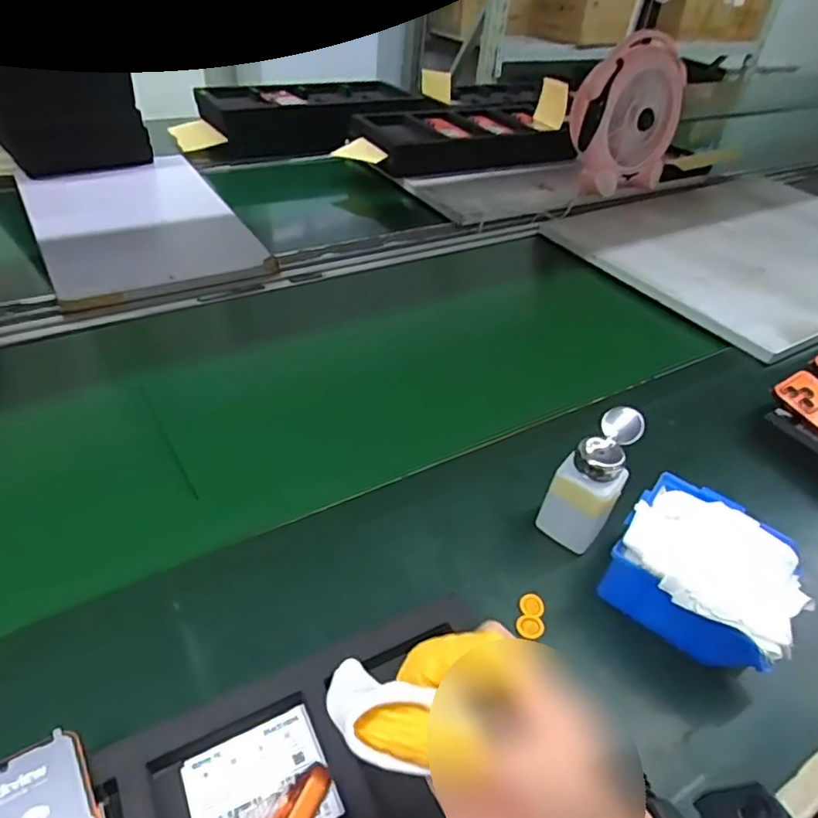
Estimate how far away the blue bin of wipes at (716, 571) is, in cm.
51.1
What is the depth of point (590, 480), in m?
0.514
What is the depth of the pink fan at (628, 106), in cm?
114.5
